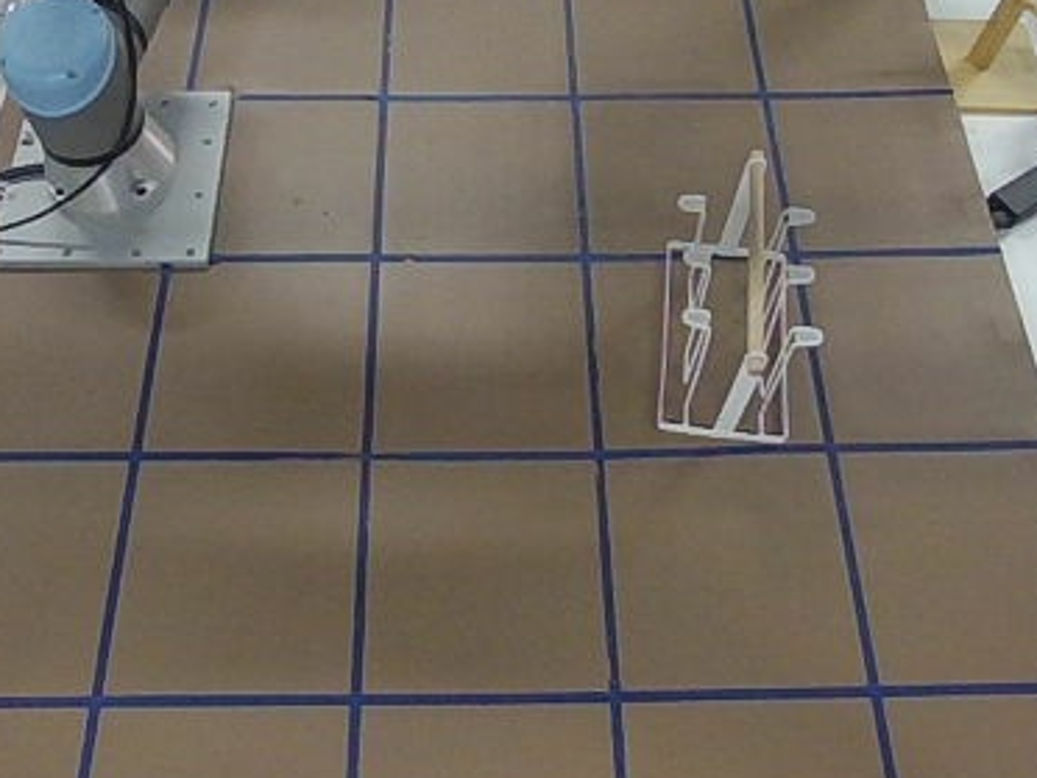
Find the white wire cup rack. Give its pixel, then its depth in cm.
(726, 313), 113.8 cm
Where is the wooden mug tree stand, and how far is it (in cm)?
(999, 65), 140.2 cm
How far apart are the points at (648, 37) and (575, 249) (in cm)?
34.8
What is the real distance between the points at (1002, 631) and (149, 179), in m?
1.000
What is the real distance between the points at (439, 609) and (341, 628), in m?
0.094
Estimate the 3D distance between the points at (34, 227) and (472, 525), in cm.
61.1
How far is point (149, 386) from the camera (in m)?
1.102
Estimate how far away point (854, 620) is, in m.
0.975
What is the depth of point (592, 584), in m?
0.997
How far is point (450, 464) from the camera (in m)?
1.059
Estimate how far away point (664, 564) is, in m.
1.003
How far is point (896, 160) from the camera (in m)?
1.244
